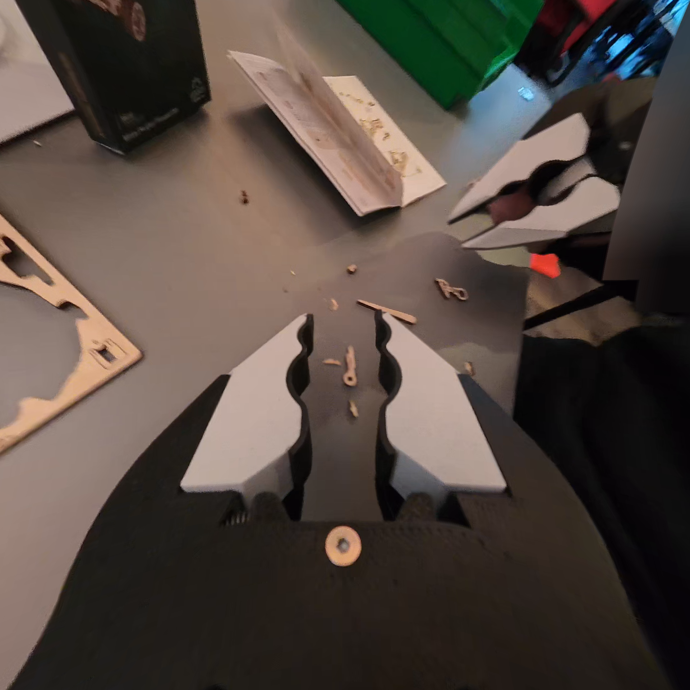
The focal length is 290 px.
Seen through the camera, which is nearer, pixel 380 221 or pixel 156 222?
pixel 156 222

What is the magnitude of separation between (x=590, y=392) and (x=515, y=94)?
1.963ft

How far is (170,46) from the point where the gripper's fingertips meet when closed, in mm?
205

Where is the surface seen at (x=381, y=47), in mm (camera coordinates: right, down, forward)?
(49, -400, 389)

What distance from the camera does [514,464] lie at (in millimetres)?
66

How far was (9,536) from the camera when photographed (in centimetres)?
11.8

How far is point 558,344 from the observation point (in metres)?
0.31

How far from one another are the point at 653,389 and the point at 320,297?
0.831 feet

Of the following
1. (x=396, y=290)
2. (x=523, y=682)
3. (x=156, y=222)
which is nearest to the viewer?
(x=523, y=682)

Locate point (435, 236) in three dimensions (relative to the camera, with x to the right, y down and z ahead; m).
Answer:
(0.093, -0.112, 0.298)

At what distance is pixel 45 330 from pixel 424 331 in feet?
0.79

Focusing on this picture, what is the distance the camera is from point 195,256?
18.8cm

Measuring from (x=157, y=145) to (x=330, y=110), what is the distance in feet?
0.47

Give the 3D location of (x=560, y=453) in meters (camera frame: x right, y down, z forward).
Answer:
(0.169, 0.085, 0.227)

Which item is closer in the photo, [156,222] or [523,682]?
[523,682]

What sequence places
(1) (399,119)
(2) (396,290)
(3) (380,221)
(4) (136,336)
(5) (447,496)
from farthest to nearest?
(1) (399,119)
(3) (380,221)
(2) (396,290)
(4) (136,336)
(5) (447,496)

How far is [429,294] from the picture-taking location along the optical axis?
26.6 centimetres

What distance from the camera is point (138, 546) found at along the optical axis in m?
0.05

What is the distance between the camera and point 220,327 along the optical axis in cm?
18.0

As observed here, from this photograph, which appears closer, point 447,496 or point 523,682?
point 523,682

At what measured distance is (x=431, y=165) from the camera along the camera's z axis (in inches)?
13.24

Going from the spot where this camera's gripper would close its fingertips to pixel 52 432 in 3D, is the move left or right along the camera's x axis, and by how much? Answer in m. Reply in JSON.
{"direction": "left", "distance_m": 0.135}

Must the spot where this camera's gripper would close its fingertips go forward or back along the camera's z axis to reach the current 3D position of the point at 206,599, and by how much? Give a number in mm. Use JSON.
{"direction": "back", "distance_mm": 108}

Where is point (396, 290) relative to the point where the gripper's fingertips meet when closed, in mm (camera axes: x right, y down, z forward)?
(45, -32, 99)

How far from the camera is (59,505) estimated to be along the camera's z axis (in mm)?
126

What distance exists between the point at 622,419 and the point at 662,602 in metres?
0.11

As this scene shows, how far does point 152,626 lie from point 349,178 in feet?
0.87
